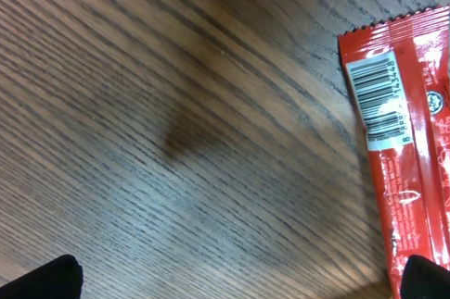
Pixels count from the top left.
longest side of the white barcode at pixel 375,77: 3cm.
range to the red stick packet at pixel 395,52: 10cm.
